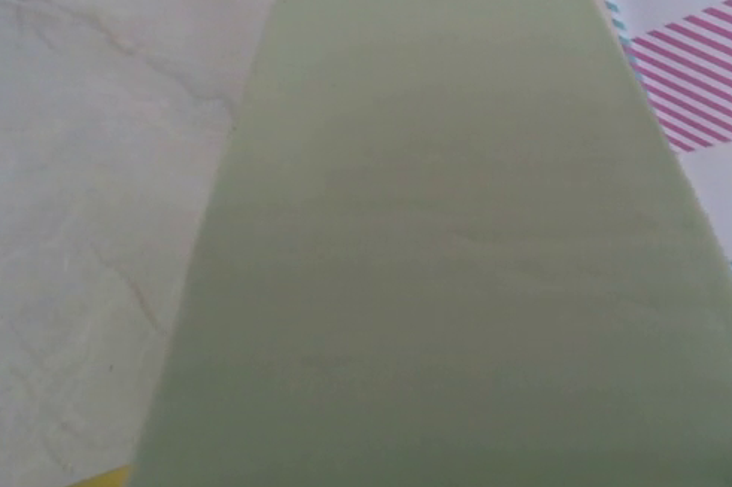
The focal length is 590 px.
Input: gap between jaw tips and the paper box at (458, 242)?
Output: about 4.4 centimeters
